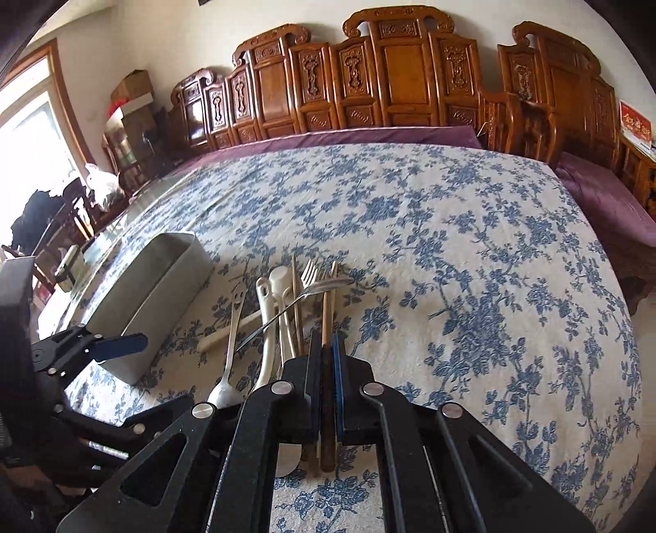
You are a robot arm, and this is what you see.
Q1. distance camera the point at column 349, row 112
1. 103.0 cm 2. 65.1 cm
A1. 1

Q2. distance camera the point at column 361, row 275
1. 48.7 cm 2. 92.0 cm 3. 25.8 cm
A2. 3

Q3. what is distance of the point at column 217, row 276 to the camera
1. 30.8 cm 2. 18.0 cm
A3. 1

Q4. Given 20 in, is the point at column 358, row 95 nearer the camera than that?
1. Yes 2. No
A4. 2

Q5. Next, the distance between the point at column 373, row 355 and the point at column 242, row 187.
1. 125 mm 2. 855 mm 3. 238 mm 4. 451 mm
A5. 4

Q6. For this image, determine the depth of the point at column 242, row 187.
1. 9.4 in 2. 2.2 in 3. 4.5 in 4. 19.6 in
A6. 4

